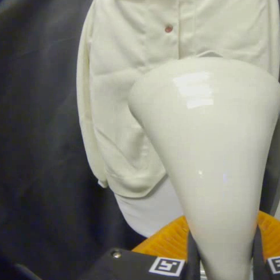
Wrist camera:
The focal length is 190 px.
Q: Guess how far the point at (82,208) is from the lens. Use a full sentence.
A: Relative to the camera, the point at (82,208) sits at a depth of 58.7 cm.
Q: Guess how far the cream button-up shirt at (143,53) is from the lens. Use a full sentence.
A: Relative to the camera, the cream button-up shirt at (143,53) sits at a depth of 31.1 cm.
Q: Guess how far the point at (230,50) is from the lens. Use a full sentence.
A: Relative to the camera, the point at (230,50) sits at a depth of 25.1 cm.
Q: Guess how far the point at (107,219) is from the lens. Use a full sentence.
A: Relative to the camera, the point at (107,219) sits at a depth of 63.2 cm.
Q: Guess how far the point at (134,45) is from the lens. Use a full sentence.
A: Relative to the camera, the point at (134,45) sits at a depth of 31.2 cm.
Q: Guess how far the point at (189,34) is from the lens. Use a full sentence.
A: Relative to the camera, the point at (189,34) sits at a depth of 26.8 cm.
